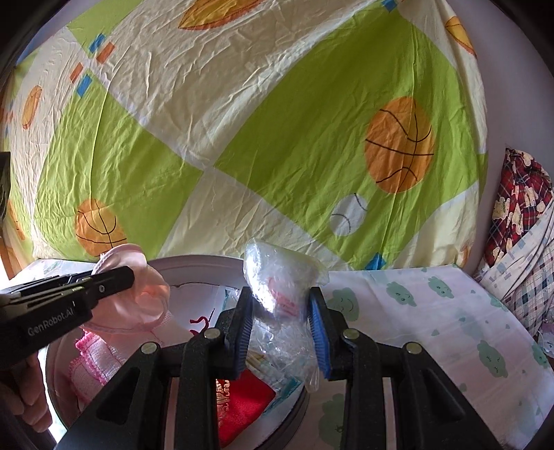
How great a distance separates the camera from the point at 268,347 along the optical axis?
0.110 metres

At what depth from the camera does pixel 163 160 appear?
26.2cm

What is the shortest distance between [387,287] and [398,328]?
91 mm

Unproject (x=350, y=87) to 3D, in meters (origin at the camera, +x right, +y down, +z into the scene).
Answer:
(0.105, -0.223, 0.244)

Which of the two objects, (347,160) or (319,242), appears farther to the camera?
(319,242)

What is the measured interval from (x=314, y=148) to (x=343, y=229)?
0.443 feet

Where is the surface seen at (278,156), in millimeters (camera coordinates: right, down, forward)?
(-2, -117, 290)

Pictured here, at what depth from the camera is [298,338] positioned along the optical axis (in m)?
0.109

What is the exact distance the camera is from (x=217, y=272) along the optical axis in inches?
11.03

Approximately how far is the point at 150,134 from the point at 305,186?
0.811 feet

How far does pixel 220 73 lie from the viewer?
0.217 meters

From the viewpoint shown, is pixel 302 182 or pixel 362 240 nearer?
pixel 302 182

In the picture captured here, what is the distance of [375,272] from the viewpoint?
342 mm

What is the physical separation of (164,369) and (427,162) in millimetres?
406

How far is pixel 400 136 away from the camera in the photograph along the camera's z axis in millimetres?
266

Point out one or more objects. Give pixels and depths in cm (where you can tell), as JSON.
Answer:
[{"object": "crinkly clear plastic bag", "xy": [277, 287]}, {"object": "cloud-print tablecloth", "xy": [433, 329], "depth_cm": 20.4}, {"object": "red pouch", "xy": [242, 408], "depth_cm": 9.7}]

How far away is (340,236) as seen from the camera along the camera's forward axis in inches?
13.24

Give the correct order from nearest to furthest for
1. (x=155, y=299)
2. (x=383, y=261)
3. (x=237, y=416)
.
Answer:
1. (x=237, y=416)
2. (x=155, y=299)
3. (x=383, y=261)
